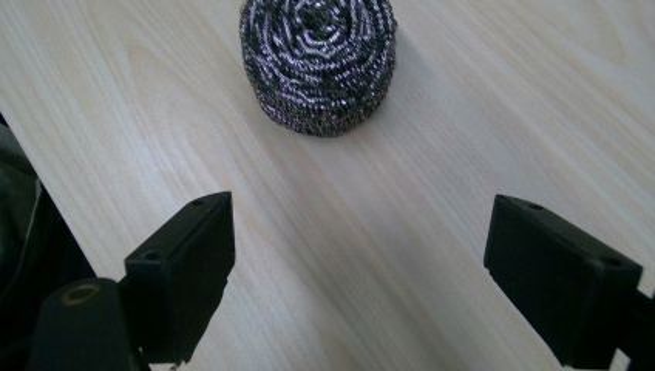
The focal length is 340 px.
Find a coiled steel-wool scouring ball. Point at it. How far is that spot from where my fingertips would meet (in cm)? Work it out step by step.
Where the fingertips would meet: pixel (353, 204), depth ≈ 11.2 cm
Coiled steel-wool scouring ball: pixel (317, 42), depth ≈ 11.3 cm
Ahead = object depth − fingertip depth = 11.3 − 11.2 = 0.1 cm
Right of the fingertips ≈ -1.2 cm
Down from the fingertips ≈ -5.5 cm
Straight-line distance = √(ahead² + right² + down²) = √(0.1² + (-1.2)² + (-5.5)²) = 5.6 cm
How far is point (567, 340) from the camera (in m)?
0.067
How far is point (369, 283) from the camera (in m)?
0.138
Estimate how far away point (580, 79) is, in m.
0.141
